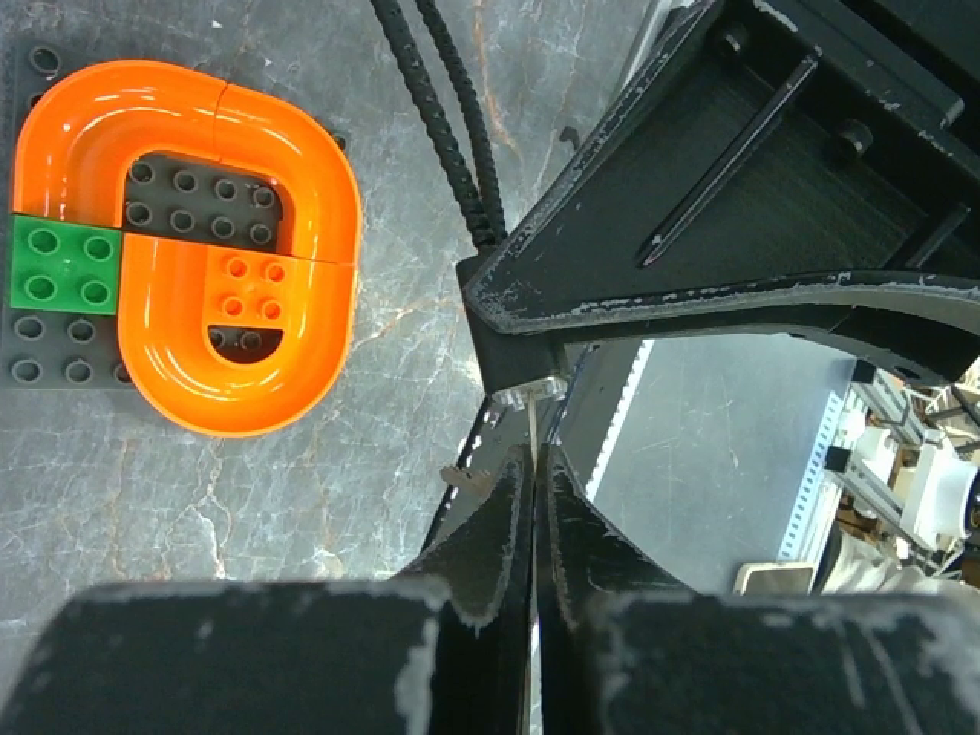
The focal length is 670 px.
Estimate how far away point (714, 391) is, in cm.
58.8
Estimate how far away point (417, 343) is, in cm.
37.1
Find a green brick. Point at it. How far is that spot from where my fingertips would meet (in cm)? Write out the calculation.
Where the fingertips would meet: pixel (534, 452), depth: about 14.9 cm
Green brick: pixel (66, 253), depth: about 23.1 cm
Forward = object depth - fingertip depth = 23.1 - 14.9 = 8.2 cm
Right of the fingertips: about -16.6 cm
Down from the fingertips: about -5.9 cm
Distance = sqrt(forward^2 + right^2 + down^2) = sqrt(8.2^2 + (-16.6)^2 + (-5.9)^2) = 19.4 cm
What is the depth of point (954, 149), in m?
0.11
